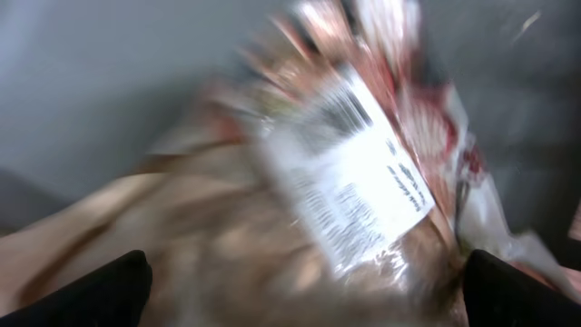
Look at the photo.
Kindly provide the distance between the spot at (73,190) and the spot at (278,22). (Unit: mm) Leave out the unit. 106
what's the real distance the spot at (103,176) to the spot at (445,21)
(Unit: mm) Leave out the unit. 152
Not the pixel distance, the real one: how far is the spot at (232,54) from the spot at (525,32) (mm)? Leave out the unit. 117
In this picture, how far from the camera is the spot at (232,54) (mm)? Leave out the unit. 119
